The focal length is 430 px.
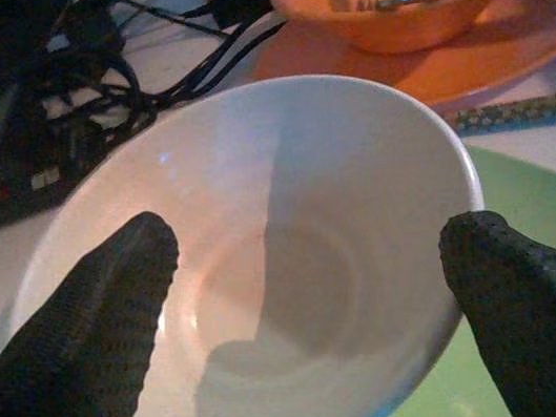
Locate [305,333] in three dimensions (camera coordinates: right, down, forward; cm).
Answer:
(0.9, 4.4, 15.0)

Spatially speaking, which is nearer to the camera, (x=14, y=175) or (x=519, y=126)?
(x=519, y=126)

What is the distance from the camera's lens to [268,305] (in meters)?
0.16

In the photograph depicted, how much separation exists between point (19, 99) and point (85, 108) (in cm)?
7.9

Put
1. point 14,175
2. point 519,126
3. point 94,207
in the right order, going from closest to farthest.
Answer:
point 94,207 < point 519,126 < point 14,175

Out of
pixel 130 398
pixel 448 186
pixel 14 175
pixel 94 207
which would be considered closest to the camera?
pixel 130 398

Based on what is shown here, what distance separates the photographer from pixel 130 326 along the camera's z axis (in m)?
0.08

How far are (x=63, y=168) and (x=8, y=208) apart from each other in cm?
5.5

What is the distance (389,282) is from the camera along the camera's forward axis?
13.9 centimetres

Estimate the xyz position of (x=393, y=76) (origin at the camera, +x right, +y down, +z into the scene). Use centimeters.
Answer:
(7.2, -8.2, 26.7)

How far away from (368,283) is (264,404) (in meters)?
0.05

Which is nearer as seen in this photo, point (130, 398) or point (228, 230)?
point (130, 398)

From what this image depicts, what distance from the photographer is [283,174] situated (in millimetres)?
179

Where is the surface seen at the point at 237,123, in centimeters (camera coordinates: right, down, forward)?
(-1.7, -3.5, 17.6)

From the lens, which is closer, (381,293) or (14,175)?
(381,293)

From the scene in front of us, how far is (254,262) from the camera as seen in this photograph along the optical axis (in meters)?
0.17

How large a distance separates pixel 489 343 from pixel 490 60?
21.6cm

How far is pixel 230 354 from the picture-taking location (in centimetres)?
15.1

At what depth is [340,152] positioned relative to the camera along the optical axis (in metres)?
0.16

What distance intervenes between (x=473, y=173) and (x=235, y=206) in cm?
10.0

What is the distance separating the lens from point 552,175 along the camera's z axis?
177 millimetres

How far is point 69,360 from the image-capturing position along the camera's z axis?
0.191 ft

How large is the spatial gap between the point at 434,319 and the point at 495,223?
0.03 metres
